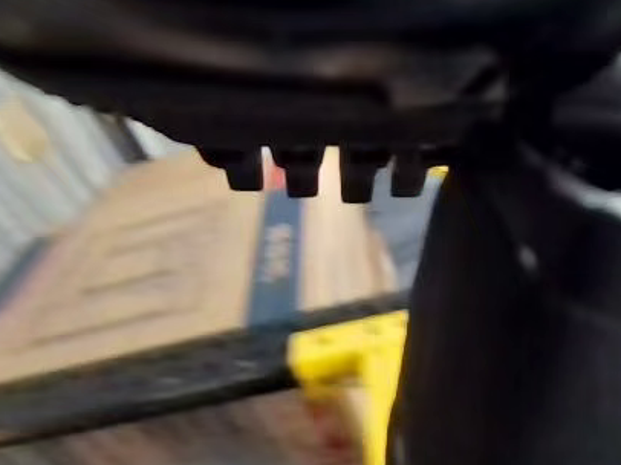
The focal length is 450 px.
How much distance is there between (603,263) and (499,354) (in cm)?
1.6

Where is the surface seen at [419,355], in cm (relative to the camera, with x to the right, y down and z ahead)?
(1.6, 1.8, 6.7)

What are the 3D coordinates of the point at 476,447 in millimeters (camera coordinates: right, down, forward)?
(20, 27, 55)

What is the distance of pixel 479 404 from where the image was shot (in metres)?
0.055

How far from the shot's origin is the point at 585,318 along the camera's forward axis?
0.147 ft

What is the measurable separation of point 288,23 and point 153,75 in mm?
17

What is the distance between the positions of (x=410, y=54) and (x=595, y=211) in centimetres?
2.5

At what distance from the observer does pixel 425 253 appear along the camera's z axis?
67 mm

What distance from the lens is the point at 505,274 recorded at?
0.165 ft

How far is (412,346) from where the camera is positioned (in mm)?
70

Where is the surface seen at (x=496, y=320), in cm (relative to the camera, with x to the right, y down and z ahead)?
(2.1, 1.0, 5.2)

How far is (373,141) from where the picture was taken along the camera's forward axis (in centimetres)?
6.7

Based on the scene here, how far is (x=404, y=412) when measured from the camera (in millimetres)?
72

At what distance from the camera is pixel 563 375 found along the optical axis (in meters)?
0.047

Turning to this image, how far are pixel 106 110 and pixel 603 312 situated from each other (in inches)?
2.47

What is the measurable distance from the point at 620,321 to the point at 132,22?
0.193 feet

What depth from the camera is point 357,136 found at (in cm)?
6.6
